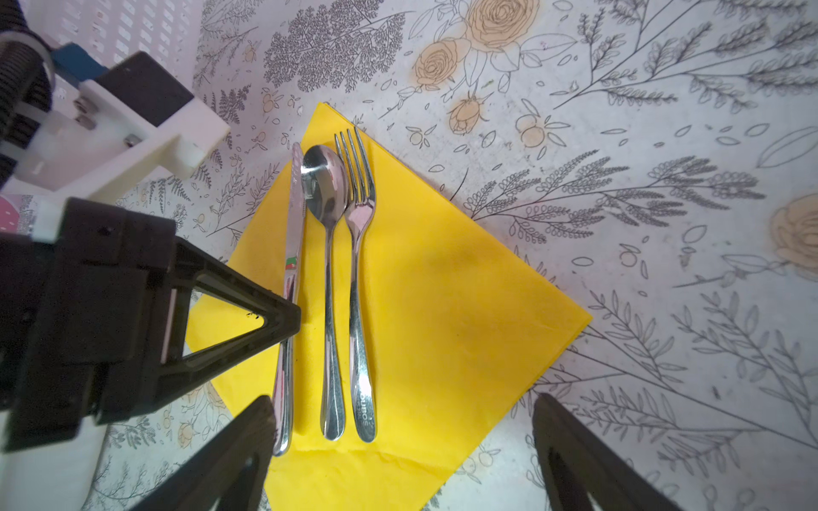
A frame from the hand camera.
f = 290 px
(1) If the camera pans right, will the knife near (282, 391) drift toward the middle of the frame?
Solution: no
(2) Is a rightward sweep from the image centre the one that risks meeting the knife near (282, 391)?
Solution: no
